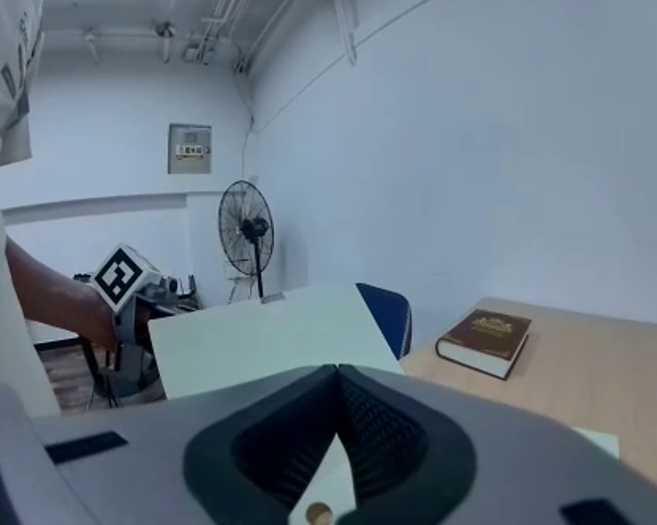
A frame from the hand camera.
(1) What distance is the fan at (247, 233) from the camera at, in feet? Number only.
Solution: 6.3
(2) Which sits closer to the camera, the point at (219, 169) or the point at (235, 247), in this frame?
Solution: point at (235, 247)
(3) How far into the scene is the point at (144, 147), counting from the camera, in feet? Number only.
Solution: 6.4
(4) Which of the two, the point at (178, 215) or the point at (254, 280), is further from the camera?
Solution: point at (254, 280)
